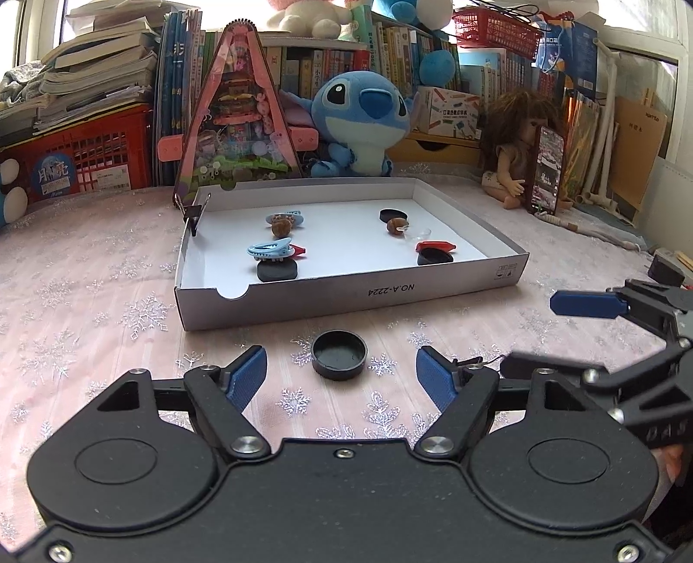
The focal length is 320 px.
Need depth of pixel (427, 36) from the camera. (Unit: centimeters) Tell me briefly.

Close to 51 centimetres.

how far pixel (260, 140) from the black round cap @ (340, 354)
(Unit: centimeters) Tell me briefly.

Looks like 32 centimetres.

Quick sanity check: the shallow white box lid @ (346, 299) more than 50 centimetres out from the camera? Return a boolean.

false

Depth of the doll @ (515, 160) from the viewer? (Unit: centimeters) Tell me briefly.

Somewhere near 52 centimetres.

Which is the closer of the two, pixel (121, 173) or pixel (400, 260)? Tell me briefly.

That would be pixel (400, 260).

